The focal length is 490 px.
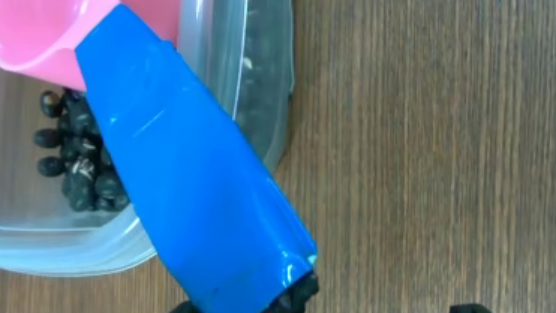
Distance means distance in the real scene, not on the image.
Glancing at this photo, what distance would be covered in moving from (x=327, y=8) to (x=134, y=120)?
10.0 cm

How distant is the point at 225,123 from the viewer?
85 mm

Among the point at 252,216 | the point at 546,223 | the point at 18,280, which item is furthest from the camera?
the point at 18,280

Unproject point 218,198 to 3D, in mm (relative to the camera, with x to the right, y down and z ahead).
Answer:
(-9, 7, 80)

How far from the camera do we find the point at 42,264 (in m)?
0.124

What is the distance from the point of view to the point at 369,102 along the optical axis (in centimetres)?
16.2

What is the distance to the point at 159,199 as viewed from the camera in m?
0.088

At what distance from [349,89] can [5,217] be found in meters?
0.114

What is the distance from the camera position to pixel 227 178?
8.0 centimetres

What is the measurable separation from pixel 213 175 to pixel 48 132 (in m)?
0.124

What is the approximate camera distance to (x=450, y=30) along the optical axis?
15.0 cm

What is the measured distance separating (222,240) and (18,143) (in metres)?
0.131

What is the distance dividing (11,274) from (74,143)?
4.02 inches

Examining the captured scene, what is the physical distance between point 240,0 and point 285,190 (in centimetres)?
8.2

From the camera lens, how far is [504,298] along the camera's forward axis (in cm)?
13.7

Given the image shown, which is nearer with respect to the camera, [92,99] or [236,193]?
[236,193]

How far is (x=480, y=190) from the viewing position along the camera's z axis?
142mm

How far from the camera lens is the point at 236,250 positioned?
0.076 metres

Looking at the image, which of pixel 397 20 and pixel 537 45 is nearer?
pixel 537 45

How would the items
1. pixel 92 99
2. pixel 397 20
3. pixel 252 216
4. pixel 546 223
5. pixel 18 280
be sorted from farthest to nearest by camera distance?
pixel 18 280
pixel 397 20
pixel 546 223
pixel 92 99
pixel 252 216

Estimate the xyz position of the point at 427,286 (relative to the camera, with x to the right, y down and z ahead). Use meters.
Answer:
(0.047, 0.041, 0.148)

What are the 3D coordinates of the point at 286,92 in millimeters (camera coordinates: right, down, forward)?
(4, -22, 168)

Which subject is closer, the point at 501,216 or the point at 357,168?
the point at 501,216
